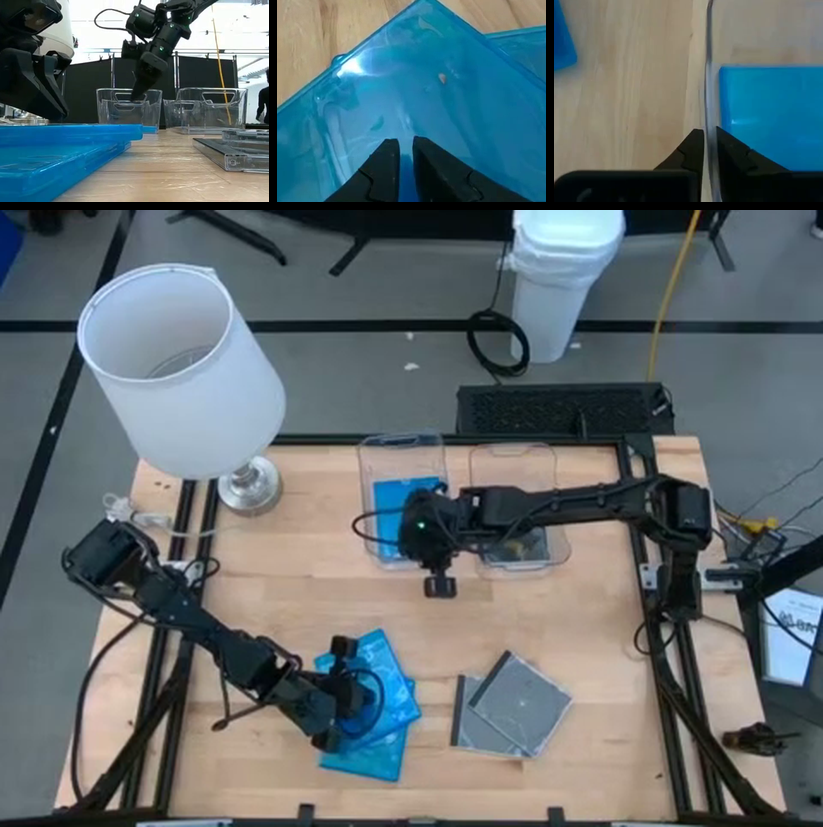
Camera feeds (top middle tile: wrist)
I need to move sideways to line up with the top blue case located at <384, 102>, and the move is 0.007 meters left.
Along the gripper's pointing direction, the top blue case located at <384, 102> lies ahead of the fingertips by 0.026 meters.
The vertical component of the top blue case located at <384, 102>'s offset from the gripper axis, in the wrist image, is 0.008 meters up.
